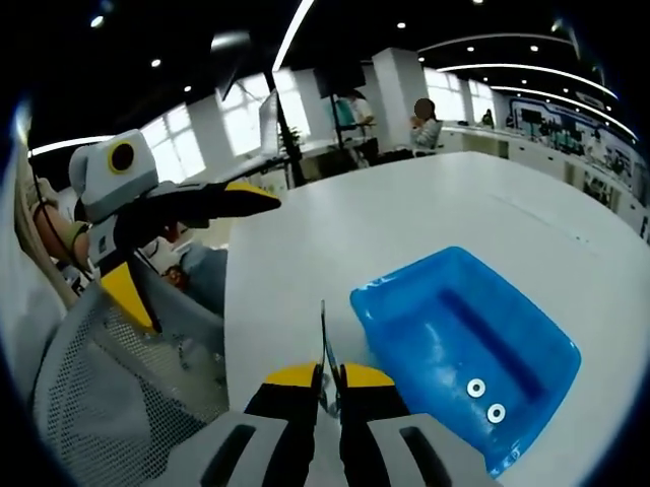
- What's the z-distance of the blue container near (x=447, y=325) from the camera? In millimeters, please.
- 172 millimeters
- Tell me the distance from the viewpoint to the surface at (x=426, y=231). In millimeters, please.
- 310 millimeters
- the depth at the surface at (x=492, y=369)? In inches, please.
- 4.8 inches
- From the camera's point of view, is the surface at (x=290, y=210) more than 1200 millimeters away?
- no
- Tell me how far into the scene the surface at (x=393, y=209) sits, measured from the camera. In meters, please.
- 0.395 meters
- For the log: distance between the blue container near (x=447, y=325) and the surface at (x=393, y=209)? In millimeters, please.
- 275 millimeters
